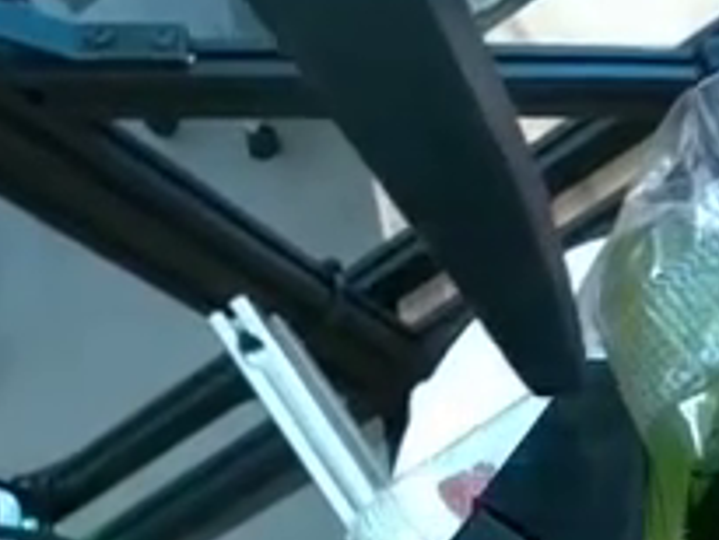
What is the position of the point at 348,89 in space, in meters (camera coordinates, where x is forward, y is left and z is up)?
(0.082, 0.000, 0.013)

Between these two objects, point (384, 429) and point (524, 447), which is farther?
point (384, 429)

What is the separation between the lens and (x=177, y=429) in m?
0.616

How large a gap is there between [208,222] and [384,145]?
0.366 meters

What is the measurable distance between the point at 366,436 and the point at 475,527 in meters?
0.441

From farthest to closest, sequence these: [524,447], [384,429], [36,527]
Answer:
1. [36,527]
2. [384,429]
3. [524,447]

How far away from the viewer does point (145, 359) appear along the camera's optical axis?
2.469m

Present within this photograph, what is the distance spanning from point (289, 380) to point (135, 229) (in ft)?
0.279

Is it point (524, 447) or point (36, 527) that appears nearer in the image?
point (524, 447)

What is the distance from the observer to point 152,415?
62.6 cm

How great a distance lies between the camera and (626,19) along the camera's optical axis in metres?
0.556

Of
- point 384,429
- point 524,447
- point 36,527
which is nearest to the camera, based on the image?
point 524,447

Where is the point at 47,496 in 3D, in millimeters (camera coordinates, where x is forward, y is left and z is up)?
(645, 159, -118)

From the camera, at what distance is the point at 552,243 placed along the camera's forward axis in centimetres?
8.6

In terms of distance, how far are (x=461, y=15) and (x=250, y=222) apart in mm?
376

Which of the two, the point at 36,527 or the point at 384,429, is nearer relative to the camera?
the point at 384,429

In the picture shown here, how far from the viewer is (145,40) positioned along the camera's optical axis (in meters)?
0.394

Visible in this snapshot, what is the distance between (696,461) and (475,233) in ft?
0.082

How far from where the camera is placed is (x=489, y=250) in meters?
0.084

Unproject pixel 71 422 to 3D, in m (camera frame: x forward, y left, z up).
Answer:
(2.539, 0.579, -0.314)

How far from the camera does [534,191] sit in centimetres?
8.5

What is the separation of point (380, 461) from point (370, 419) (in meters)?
0.035

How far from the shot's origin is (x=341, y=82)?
0.270 ft
